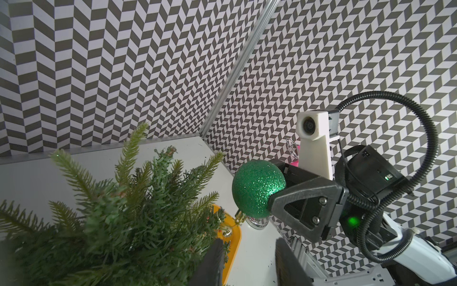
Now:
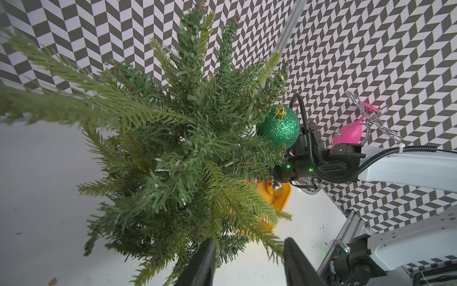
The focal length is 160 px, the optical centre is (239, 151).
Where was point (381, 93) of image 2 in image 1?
hidden
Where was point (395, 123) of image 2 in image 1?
hidden
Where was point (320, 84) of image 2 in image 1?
[264, 125]
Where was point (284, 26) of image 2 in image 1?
[232, 69]
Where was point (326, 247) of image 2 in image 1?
out of view
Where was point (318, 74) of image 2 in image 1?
[262, 116]
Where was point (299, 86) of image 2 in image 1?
[247, 124]
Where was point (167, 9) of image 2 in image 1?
[96, 49]
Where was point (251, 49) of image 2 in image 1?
[201, 88]
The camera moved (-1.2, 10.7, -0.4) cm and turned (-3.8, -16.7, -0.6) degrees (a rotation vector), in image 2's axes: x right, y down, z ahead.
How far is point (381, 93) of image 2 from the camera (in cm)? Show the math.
Match in image 1: hidden, so can't triangulate
Depth ≈ 54.8 cm
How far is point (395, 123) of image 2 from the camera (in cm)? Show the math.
Match in image 1: hidden, so can't triangulate
Depth ≈ 54.4 cm
